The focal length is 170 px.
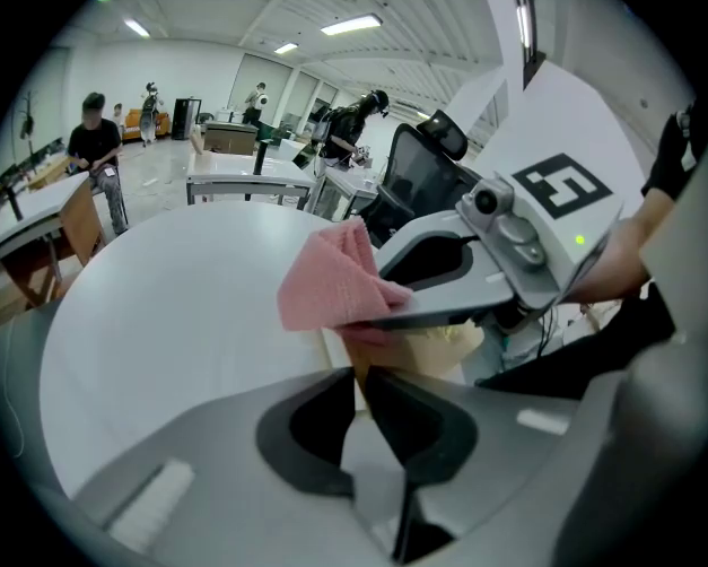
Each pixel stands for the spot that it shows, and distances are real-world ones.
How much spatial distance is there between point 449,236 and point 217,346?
21.5cm

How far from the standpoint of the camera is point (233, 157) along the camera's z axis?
2.596 feet

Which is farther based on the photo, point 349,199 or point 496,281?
point 349,199

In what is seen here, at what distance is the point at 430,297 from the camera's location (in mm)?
103

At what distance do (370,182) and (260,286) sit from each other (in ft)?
5.90

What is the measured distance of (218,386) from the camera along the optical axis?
0.344ft

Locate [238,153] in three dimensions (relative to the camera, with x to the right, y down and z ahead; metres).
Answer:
(-1.842, -2.061, 2.013)

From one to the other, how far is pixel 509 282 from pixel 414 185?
1.08 meters

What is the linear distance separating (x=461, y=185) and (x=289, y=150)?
3243 mm

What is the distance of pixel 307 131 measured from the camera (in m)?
4.69

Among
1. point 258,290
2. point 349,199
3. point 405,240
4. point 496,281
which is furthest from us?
point 349,199

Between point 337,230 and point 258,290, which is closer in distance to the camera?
point 337,230

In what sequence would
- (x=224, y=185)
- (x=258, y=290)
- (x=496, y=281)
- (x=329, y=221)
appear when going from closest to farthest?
(x=496, y=281)
(x=258, y=290)
(x=329, y=221)
(x=224, y=185)

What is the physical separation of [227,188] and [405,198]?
1001mm

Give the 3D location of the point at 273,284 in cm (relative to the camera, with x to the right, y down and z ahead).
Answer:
(-9.4, 0.1, 18.9)

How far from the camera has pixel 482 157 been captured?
5.636 ft

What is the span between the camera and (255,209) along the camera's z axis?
25.8 cm

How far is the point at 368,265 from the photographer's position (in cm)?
10.0

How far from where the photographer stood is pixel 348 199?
4.432 ft

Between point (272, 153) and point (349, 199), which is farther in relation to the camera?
point (272, 153)

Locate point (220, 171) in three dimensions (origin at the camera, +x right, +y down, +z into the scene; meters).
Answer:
(-0.661, -0.552, 0.627)

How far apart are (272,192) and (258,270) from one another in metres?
0.92

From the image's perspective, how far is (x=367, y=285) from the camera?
0.09m
